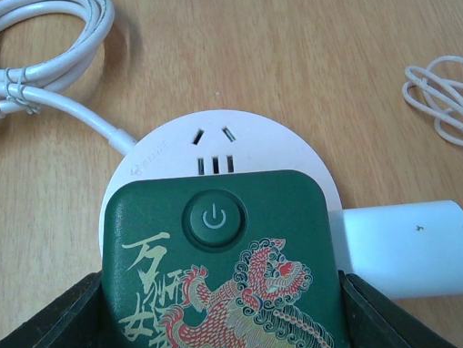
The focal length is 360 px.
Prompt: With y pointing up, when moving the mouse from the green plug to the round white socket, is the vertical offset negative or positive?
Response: positive

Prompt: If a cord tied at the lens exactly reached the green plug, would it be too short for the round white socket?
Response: yes

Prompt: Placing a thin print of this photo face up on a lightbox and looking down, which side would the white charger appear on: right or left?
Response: right

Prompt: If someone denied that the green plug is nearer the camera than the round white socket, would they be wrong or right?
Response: wrong

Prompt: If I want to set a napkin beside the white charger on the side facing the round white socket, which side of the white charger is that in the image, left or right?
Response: left

